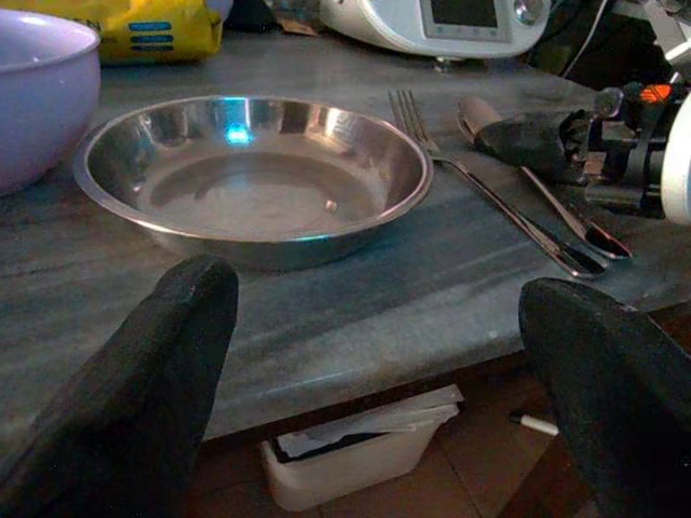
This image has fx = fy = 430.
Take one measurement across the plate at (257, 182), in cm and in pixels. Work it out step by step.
Actual span: about 14.3 cm
Opposite edges: (72, 165), (424, 198)
Span in pixels = sqrt((424 - 72)^2 + (198 - 165)^2) = 354 px
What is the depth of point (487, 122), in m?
0.300
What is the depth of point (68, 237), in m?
0.179
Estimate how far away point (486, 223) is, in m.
0.225
